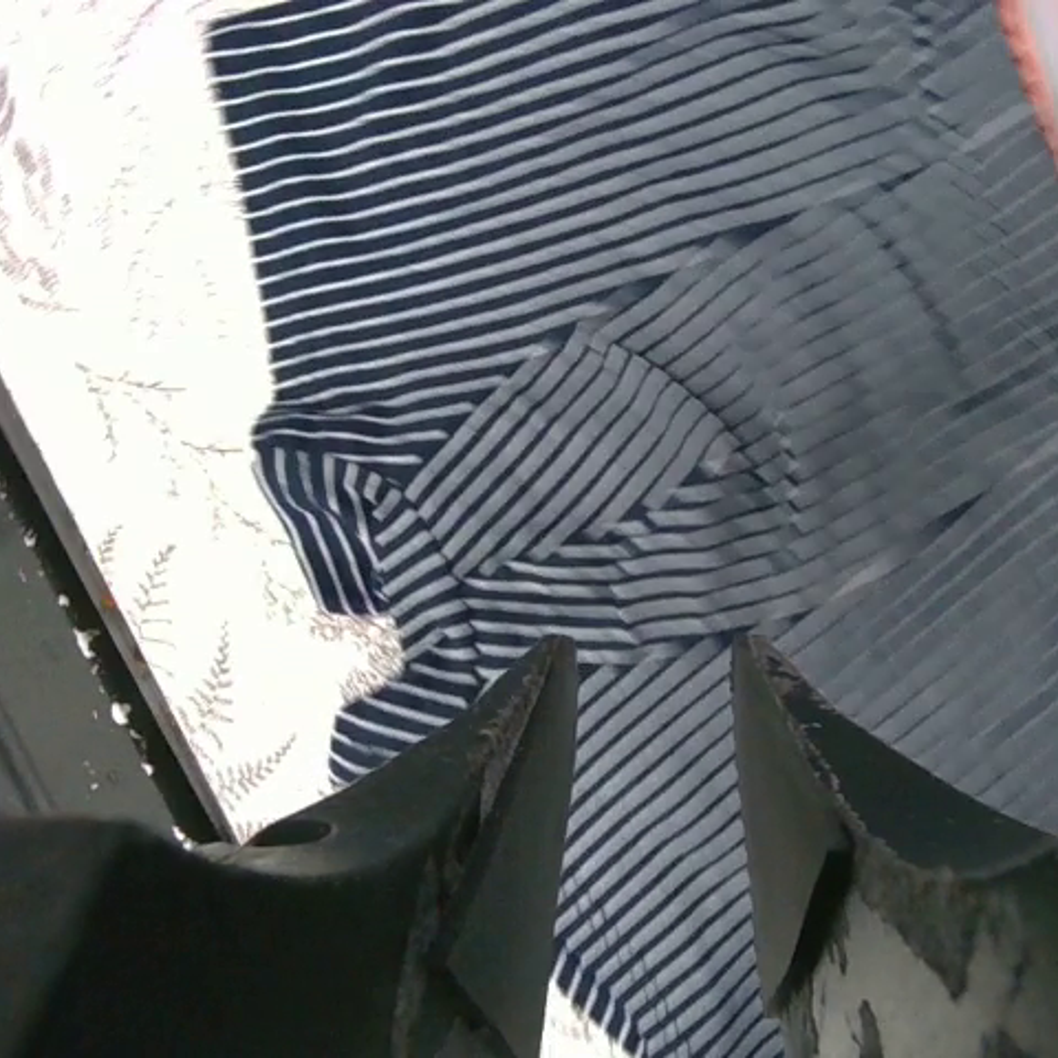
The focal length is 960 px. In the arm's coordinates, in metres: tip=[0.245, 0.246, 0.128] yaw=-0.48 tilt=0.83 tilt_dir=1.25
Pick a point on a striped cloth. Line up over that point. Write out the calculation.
Striped cloth: pixel (715, 375)
Going straight down, the gripper lands at: (733, 578)
Gap right in the image ≈ -0.004 m
Gap up in the image ≈ 0.058 m
Image right, in the arm's axes = (cos(yaw), sin(yaw)) = (cos(-0.48), sin(-0.48)) = (0.887, -0.462)
Image up, in the arm's axes = (-sin(yaw), cos(yaw)) = (0.462, 0.887)
Move = gap right * image right + gap up * image up = -0.004 * (0.887, -0.462) + 0.058 * (0.462, 0.887) = (0.023, 0.053) m
Goal = tip + move = (0.245, 0.246) + (0.023, 0.053) = (0.268, 0.299) m
Distance to move = sqrt(0.023^2 + 0.053^2) = 0.058 m
Already lined up (within 0.02 m)? 0.058 >= 0.02, so no
